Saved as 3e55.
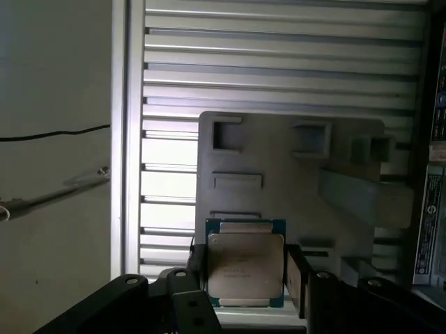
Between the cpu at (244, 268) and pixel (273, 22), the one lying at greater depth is pixel (273, 22).
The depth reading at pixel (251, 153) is 323mm.
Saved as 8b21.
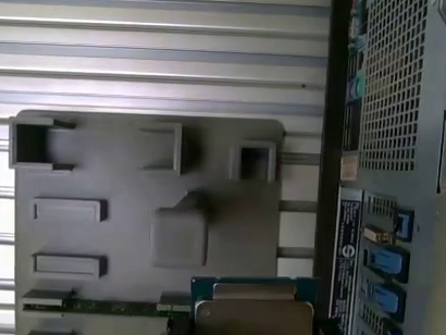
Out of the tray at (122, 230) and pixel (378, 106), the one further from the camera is the tray at (122, 230).
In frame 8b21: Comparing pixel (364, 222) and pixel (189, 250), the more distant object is pixel (364, 222).
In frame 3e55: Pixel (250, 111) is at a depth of 325mm.
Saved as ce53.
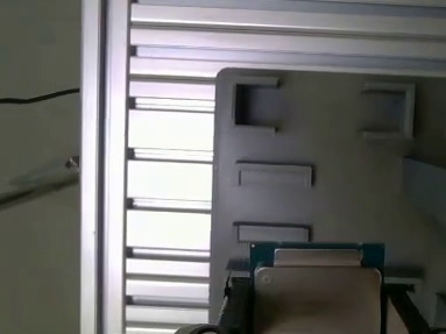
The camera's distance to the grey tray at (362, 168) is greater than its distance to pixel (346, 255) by 185mm.
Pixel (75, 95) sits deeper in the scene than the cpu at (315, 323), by 1093mm.
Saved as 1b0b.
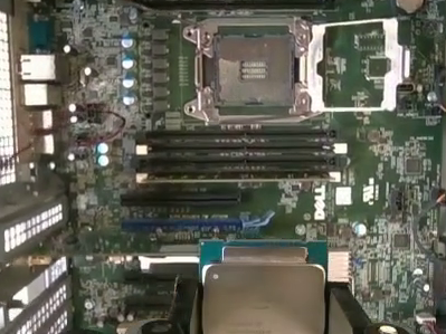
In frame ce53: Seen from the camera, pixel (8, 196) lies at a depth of 636mm.
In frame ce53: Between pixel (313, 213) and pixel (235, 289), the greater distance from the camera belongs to pixel (313, 213).
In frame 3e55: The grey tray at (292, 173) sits 325mm from the camera.
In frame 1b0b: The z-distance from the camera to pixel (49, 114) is 316mm.
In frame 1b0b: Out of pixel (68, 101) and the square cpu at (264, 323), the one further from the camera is pixel (68, 101).
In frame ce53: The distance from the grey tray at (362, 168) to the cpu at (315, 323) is 210mm.
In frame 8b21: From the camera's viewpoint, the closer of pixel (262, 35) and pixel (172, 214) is pixel (172, 214).
